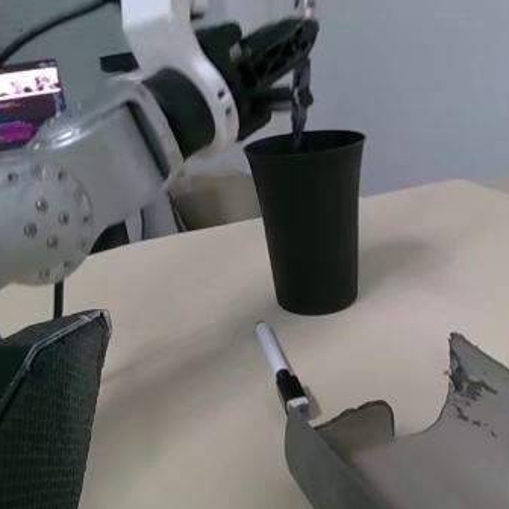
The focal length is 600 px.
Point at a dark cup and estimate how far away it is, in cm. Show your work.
Location: (314, 253)
Edges: (264, 222), (358, 222)
Size in the image = 358 - 264 = 94 px
Actual size ~ 6.7 cm
Distance = focal length * actual size / size in the image = 600 * 6.7 / 94 = 42.8 cm
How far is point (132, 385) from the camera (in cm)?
36.7
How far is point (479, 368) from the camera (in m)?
0.27
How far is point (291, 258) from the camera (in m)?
0.41
